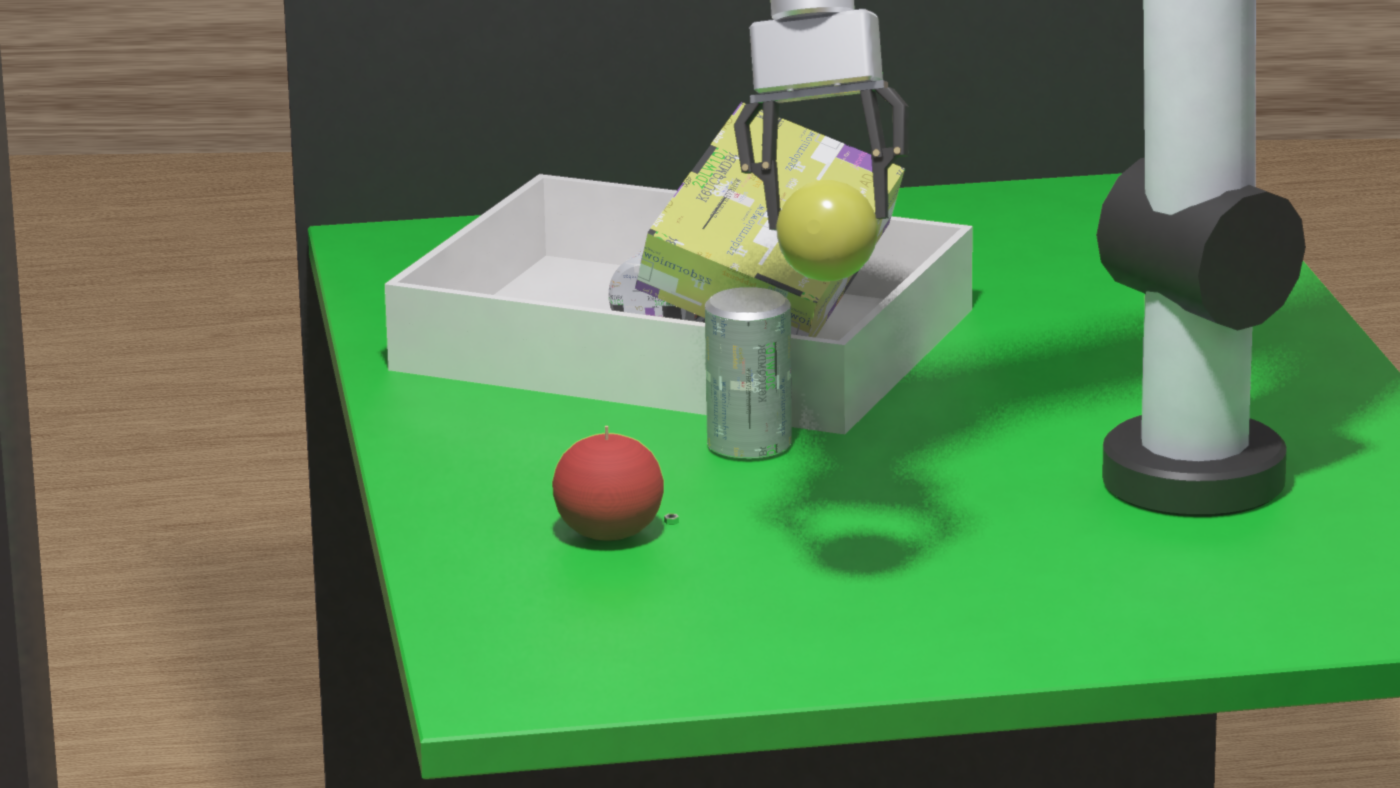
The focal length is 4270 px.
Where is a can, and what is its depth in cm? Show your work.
Location: (748, 373)
Endpoints: (747, 287), (749, 460)
Apparent size = √((749 − 747)² + (460 − 287)²) = 173 px
Real size ≈ 13.4 cm
Distance from the camera = focal length × real size / apparent size = 4270 × 13.4 / 173 = 330.7 cm
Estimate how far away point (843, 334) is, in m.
3.554
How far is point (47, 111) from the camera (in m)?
6.897
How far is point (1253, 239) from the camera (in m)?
3.130
